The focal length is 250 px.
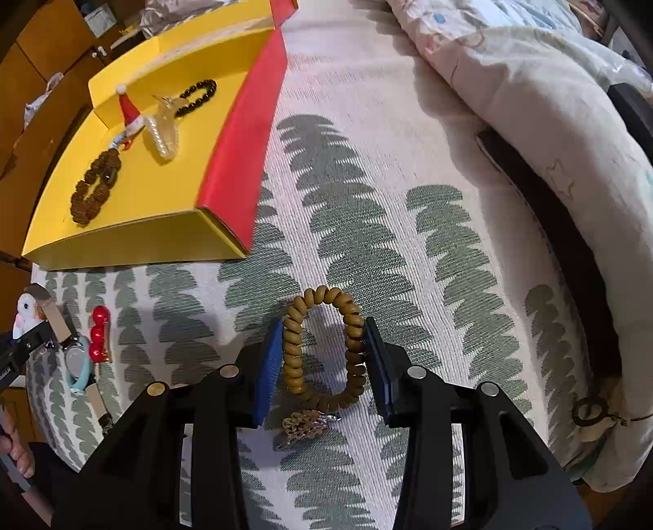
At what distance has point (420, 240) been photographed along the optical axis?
0.150m

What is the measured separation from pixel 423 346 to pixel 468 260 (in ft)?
0.212

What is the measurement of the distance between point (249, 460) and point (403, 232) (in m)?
0.180

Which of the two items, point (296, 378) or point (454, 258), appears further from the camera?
point (454, 258)

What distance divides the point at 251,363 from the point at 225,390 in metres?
0.018

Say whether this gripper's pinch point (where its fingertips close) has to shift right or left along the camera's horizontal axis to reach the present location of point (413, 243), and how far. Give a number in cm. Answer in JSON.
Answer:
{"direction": "right", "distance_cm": 5.5}

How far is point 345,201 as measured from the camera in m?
0.157

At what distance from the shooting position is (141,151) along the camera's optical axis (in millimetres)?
202

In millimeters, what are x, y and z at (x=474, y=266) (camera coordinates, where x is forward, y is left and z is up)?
(146, -100, -3)

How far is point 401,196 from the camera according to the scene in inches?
6.22

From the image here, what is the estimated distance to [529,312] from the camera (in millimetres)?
135

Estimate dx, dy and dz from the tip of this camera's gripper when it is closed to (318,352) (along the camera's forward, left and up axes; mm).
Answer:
(7, 3, -15)

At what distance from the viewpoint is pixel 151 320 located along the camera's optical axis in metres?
0.151

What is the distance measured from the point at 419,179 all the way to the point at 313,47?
0.779 feet

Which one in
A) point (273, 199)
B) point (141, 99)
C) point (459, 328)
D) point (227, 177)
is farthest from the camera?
point (141, 99)

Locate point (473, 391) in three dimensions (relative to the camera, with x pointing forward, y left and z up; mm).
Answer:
(69, -53, -46)

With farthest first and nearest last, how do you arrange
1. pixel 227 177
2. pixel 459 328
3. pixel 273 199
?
pixel 273 199 → pixel 459 328 → pixel 227 177

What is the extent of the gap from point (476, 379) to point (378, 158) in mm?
163

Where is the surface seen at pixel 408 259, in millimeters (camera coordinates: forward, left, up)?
(147, -52, 2)

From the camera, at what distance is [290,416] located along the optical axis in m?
0.128

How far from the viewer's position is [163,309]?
0.149 metres

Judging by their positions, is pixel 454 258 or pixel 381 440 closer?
pixel 381 440

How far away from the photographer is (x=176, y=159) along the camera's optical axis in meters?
0.182

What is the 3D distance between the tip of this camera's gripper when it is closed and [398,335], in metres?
0.042

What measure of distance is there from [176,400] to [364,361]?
8.2cm

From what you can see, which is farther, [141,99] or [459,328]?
[141,99]

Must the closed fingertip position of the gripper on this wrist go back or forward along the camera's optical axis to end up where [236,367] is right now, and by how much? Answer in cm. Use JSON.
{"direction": "back", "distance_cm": 5.2}
